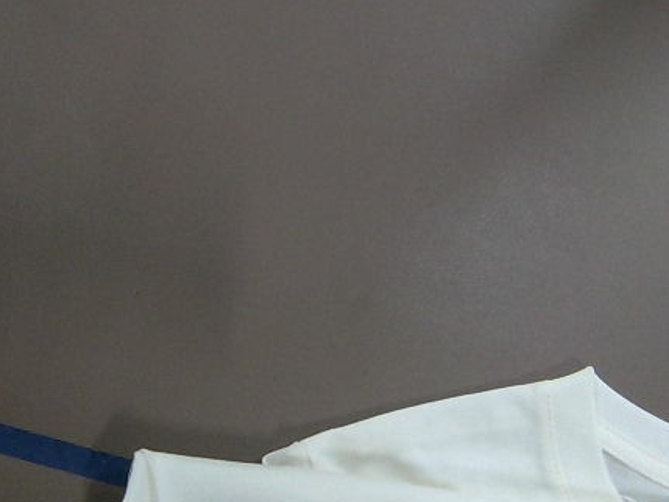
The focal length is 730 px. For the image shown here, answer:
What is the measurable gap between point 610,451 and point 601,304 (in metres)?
0.063

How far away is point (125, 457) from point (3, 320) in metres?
0.068

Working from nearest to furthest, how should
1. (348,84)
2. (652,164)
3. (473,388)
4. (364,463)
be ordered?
1. (364,463)
2. (473,388)
3. (348,84)
4. (652,164)

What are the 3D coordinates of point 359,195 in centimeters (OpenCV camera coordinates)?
(1.1, -2.4, 31.4)

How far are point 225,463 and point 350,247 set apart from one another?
0.335 ft

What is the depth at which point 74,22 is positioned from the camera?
30.2cm

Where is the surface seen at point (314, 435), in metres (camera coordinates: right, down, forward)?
(-0.008, 0.071, 0.281)

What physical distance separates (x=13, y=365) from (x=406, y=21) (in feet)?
0.755

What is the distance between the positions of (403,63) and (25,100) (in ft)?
0.547

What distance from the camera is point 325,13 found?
0.335m

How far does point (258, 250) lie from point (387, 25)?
12.8 centimetres

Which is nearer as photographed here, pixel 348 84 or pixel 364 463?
pixel 364 463

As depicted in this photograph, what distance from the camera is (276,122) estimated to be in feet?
1.027

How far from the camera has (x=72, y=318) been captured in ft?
0.881

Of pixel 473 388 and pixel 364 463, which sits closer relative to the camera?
pixel 364 463

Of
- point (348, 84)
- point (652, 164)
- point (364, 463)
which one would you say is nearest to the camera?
point (364, 463)

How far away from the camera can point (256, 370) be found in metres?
0.282

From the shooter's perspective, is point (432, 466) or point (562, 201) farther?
point (562, 201)

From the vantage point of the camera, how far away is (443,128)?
33.4 cm

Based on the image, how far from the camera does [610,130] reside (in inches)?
14.11

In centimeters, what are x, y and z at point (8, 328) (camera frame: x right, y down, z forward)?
(-12.1, 2.9, 26.2)

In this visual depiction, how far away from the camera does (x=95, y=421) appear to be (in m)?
0.261

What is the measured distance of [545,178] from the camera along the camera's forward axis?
0.341 meters
